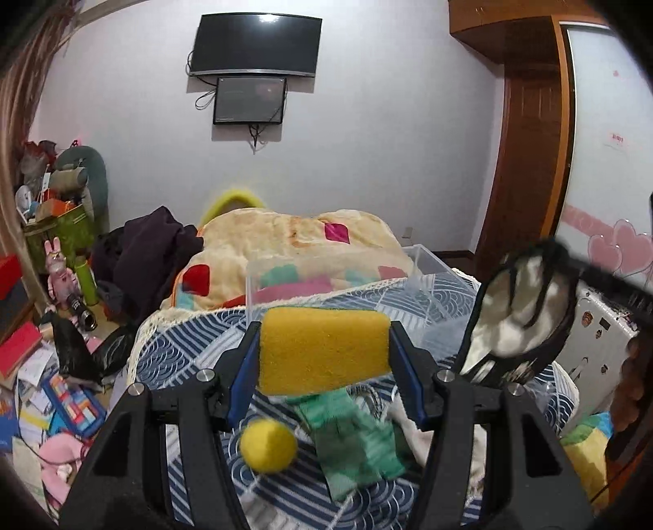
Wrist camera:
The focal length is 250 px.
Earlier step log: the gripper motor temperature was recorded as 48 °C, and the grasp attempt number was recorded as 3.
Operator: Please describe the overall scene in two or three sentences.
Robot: The photo shows a cluttered bedroom in which a black gripper is positioned above a bed covered with a patterned blue and white sheet. Various items rest on the bed, including a clear plastic container and a multicoloured blanket, while many belongings are piled up on the left. A dark screen is mounted on the pale wall in the background.
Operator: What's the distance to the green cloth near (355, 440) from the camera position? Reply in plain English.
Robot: The range from the camera to the green cloth near (355, 440) is 6.3 in.
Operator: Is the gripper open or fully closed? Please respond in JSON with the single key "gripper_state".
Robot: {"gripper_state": "open"}
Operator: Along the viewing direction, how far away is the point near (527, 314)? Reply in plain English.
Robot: Relative to the camera, the point near (527, 314) sits at a depth of 5.3 in.
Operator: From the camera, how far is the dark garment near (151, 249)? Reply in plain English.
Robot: Relative to the camera, the dark garment near (151, 249) sits at a depth of 21.1 in.
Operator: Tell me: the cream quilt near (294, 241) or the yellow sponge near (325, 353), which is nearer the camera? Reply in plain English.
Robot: Between the yellow sponge near (325, 353) and the cream quilt near (294, 241), the nearer to the camera turns out to be the yellow sponge.
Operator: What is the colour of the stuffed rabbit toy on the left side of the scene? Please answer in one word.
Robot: Pink
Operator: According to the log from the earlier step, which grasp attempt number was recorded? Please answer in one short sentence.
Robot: The recorded grasp attempt number was 3.
